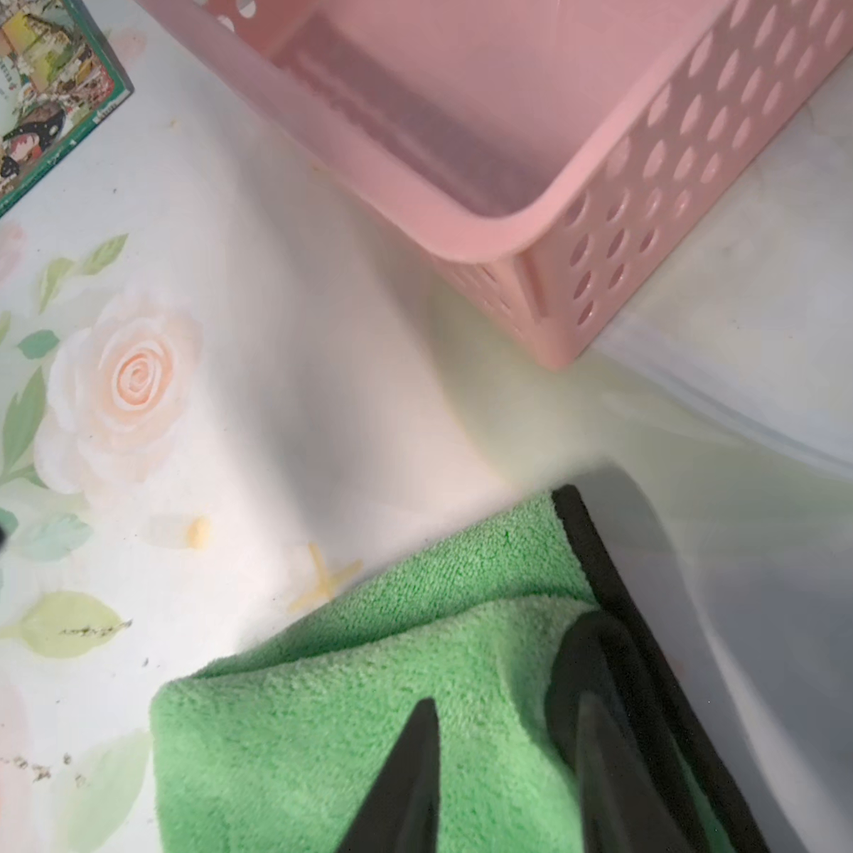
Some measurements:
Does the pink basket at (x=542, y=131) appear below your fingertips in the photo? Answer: No.
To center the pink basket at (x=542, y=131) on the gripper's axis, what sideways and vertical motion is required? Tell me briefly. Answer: Go 1.9 cm right and 10.6 cm up.
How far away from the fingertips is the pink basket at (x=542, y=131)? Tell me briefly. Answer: roughly 19.8 cm
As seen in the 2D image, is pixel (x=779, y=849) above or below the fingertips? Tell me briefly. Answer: Pixel (x=779, y=849) appears below the fingertips in the 2D image.
